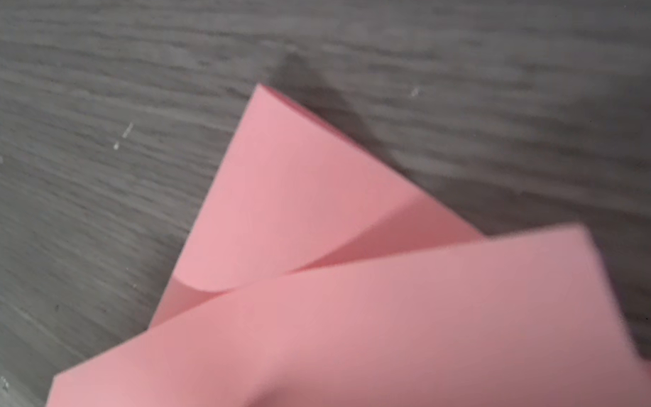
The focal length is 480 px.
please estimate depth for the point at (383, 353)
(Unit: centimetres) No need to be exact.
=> 8
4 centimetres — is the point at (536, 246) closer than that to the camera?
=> No.
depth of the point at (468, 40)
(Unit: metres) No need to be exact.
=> 0.07
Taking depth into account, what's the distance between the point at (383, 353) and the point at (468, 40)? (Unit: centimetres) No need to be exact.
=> 5
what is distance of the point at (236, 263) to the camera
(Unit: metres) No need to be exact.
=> 0.09
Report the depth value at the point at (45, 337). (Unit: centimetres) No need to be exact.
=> 13
